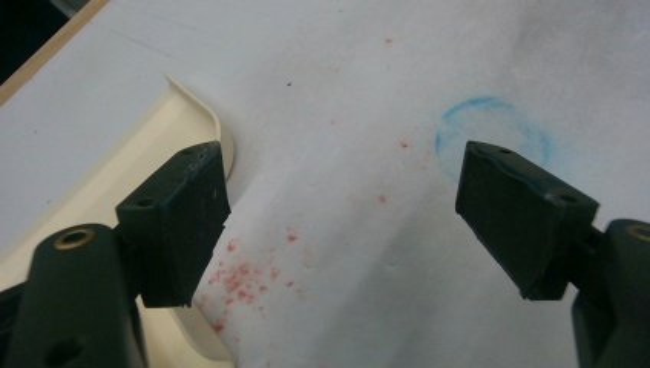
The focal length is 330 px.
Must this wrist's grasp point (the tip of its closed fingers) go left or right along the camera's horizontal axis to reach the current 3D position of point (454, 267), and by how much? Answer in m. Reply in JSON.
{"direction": "right", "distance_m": 0.046}

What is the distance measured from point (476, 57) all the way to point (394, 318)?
0.436 feet

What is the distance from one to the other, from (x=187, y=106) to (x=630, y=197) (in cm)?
22.8

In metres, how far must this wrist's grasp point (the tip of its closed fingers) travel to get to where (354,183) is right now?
0.052

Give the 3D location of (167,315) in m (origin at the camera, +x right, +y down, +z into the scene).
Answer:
(-0.074, 0.062, 0.156)

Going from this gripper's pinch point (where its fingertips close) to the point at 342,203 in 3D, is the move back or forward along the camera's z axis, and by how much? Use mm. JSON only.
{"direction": "forward", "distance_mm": 49}

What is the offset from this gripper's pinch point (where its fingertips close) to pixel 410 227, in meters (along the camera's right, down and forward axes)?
(0.031, 0.023, 0.034)

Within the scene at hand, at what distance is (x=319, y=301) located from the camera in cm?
13.9

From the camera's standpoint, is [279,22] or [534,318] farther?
[279,22]

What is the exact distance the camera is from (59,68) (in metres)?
0.309

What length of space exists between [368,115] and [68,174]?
214 millimetres

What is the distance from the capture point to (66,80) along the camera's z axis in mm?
294

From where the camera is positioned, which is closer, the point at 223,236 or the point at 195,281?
the point at 195,281

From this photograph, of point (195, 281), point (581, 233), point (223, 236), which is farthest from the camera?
point (223, 236)

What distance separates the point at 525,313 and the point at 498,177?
2.86 inches

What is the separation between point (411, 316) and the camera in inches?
4.97

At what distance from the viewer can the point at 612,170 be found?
12.7cm

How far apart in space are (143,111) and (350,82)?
0.502ft

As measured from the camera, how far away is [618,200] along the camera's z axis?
0.122 metres

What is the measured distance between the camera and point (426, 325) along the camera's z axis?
12.3cm

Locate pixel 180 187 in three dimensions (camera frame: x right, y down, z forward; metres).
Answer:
(-0.036, 0.001, 0.083)

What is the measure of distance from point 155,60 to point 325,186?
194 millimetres

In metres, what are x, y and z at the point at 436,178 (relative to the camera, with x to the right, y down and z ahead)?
(0.049, -0.003, 0.147)

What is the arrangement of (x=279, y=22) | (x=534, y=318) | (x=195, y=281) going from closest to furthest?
(x=195, y=281) < (x=534, y=318) < (x=279, y=22)

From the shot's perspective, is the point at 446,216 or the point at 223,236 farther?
the point at 223,236

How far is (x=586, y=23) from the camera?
0.517 feet

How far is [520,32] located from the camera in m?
0.167
